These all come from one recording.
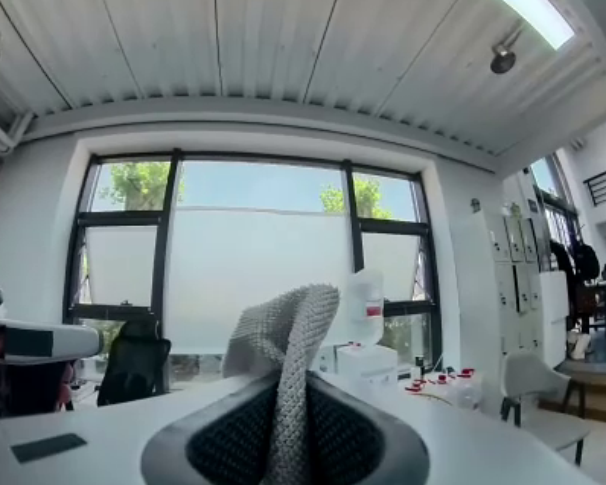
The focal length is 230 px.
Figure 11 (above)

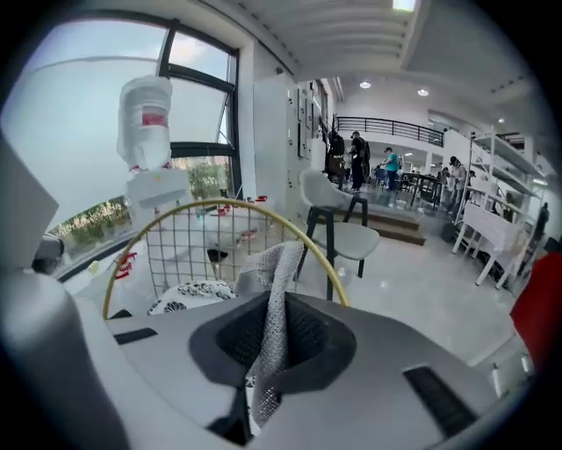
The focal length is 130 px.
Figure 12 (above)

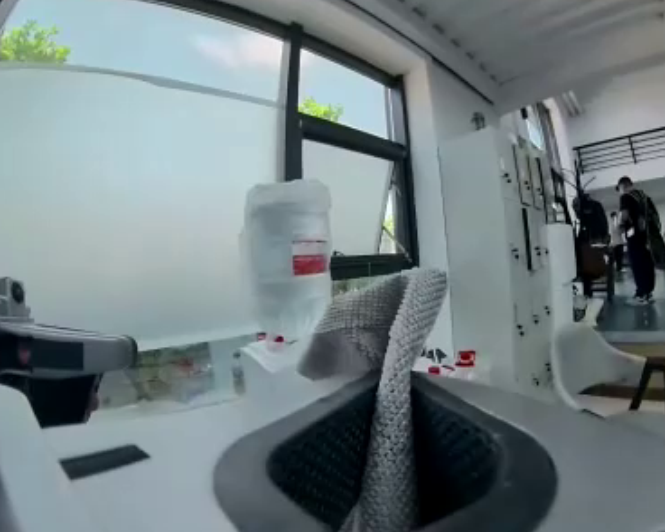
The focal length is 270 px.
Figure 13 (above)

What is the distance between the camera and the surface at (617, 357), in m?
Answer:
0.67 metres
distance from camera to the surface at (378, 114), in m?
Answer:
1.87 metres
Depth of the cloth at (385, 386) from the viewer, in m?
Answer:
0.10 metres
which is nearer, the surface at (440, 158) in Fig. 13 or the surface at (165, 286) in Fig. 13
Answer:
The surface at (165, 286) in Fig. 13
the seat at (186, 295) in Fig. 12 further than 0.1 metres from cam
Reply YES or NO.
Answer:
YES
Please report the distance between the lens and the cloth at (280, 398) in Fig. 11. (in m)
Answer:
0.08 metres
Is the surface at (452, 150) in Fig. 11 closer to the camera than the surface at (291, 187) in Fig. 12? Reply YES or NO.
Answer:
NO
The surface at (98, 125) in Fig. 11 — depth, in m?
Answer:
1.56 metres
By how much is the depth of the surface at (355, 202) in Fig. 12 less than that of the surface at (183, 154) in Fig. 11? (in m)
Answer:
1.10 metres
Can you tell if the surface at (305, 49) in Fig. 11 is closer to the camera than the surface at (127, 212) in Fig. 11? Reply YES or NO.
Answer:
YES
